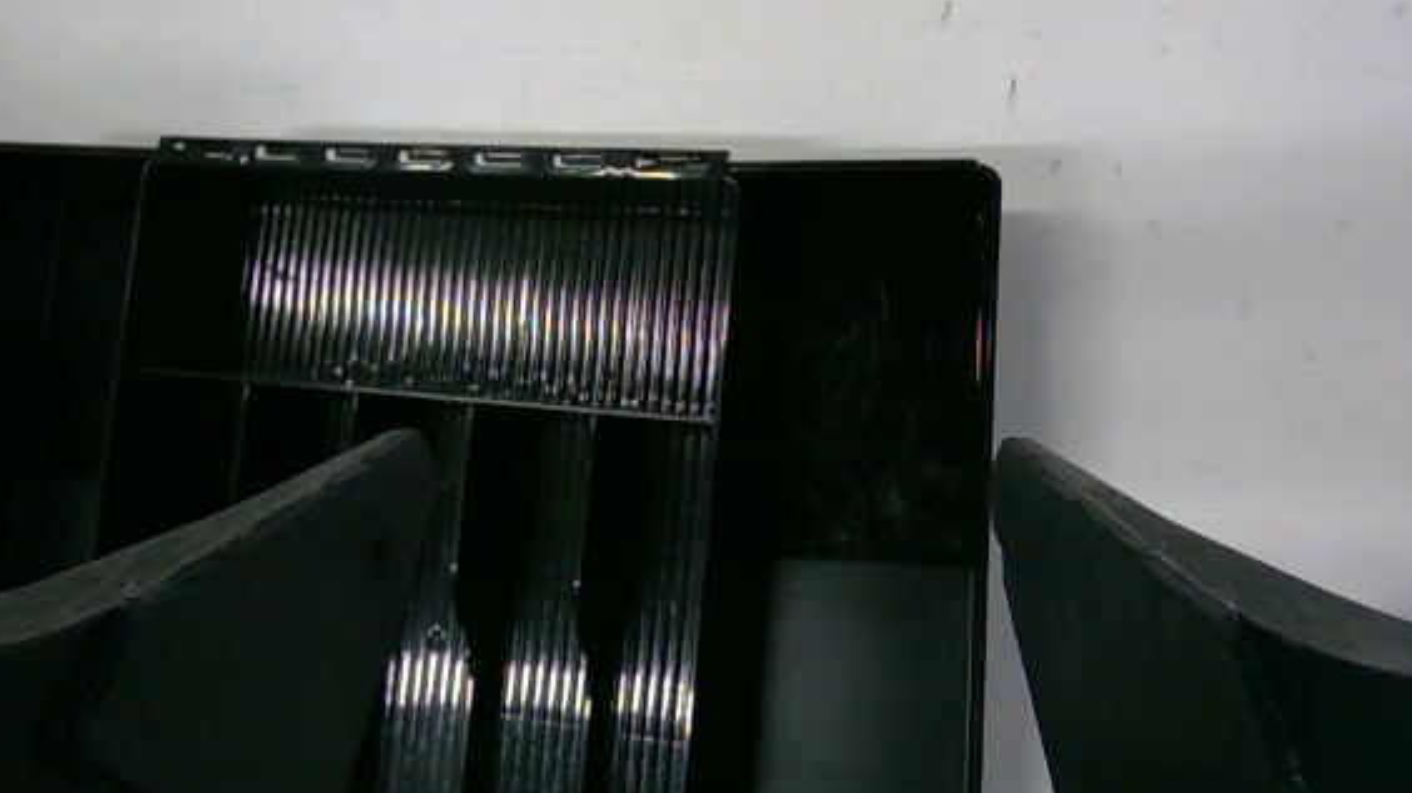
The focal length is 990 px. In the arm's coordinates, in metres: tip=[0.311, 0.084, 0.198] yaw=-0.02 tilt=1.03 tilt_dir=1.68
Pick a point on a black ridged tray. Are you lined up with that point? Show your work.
Black ridged tray: at (549, 163)
Where the gripper would land, going straight down: (854, 467)
Offset right in the image ≈ -0.086 m
Offset up in the image ≈ 0.093 m
Image right, in the arm's axes = (cos(yaw), sin(yaw)) = (cos(-0.02), sin(-0.02)) = (1.000, -0.020)
Image up, in the arm's axes = (-sin(yaw), cos(yaw)) = (0.020, 1.000)
Move = offset right · image right + offset up · image up = -0.086 · (1.000, -0.020) + 0.093 · (0.020, 1.000) = (-0.084, 0.095) m
Target = tip + move = (0.311, 0.084) + (-0.084, 0.095) = (0.227, 0.179) m
Length of the move = √((-0.084)² + 0.095²) = 0.127 m
Lined up (within 0.02 m)? 0.127 ≥ 0.02, so no
